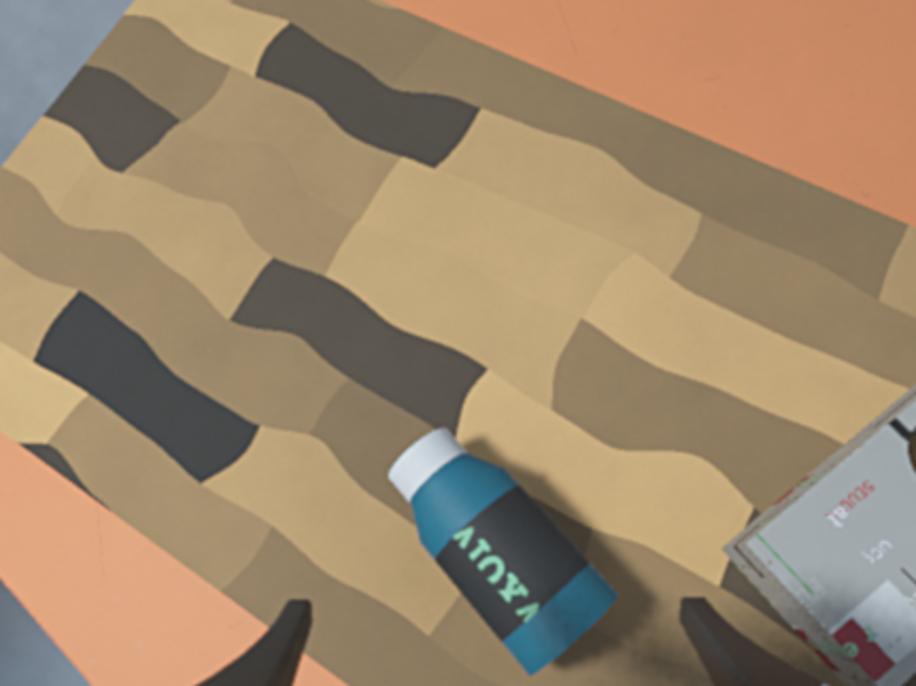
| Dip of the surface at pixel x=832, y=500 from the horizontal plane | 0 deg |
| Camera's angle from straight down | 21 deg |
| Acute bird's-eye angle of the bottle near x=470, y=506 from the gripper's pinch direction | 50 deg |
